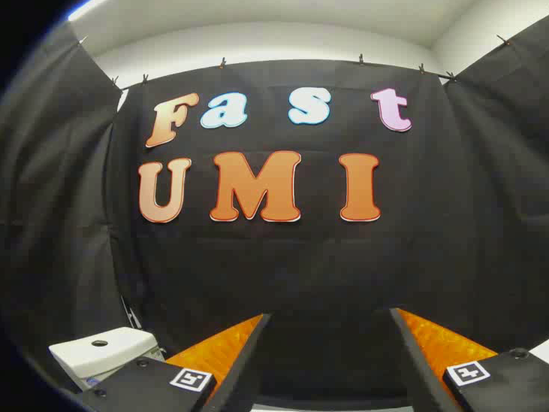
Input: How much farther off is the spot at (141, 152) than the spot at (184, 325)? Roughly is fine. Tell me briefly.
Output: Around 0.21 meters, I think.
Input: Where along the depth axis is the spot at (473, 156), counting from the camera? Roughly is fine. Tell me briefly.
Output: 0.93 meters or so.
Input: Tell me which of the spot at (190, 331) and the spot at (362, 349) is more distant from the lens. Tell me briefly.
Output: The spot at (190, 331), I'd say.
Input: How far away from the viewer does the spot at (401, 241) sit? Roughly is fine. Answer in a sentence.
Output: It's 0.94 meters away.
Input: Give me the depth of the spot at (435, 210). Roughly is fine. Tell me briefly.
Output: Approximately 0.93 meters.
